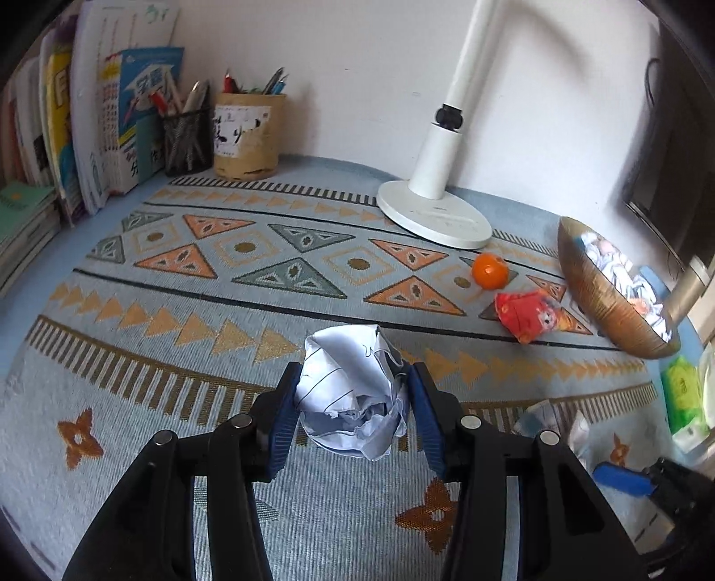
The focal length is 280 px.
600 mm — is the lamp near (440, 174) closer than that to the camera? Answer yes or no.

Yes

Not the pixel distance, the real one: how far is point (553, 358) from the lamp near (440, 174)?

About 255 mm

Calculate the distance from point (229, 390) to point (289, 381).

About 56 mm

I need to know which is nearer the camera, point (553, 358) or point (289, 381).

Point (289, 381)

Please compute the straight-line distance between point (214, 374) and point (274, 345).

About 40 mm

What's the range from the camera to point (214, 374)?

About 135 mm

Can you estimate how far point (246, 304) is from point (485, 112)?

About 418 mm

